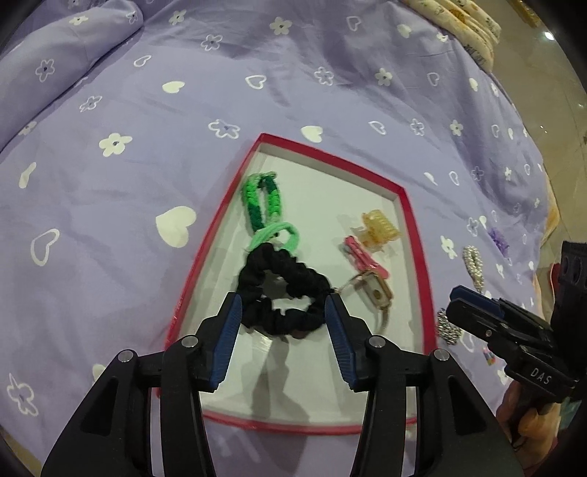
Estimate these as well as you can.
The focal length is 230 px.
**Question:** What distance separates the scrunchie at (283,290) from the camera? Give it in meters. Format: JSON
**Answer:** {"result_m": 0.180}

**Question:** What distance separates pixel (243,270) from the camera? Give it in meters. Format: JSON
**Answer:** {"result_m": 0.162}

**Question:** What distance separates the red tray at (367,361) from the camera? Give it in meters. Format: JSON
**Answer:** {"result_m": 0.070}

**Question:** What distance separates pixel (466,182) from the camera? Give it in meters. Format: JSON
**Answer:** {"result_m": 0.428}

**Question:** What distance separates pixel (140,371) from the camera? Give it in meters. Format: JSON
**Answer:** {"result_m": 0.062}

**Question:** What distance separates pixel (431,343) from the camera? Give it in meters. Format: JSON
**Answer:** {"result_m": 0.167}

